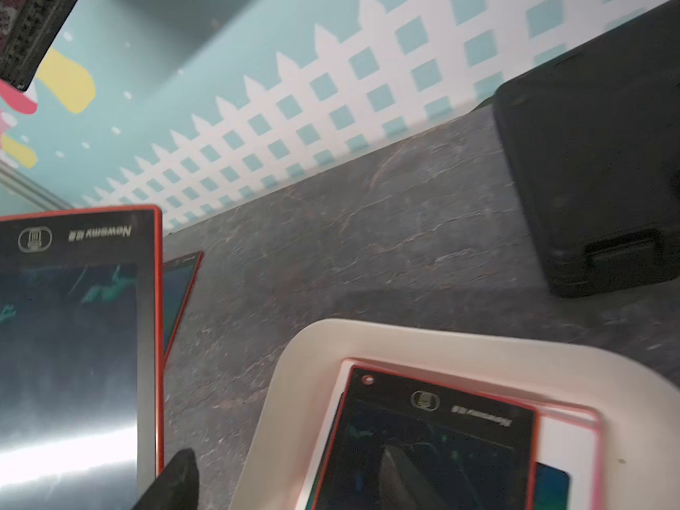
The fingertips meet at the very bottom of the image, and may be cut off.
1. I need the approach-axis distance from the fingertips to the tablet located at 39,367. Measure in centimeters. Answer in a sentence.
Along where the gripper points, the separation between its tips and the tablet located at 39,367 is 8.6 centimeters.
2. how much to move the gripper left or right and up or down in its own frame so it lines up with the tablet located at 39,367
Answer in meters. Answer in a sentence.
The alignment correction needed for the tablet located at 39,367 in the tool frame is 0.139 meters to the left and 0.037 meters down.
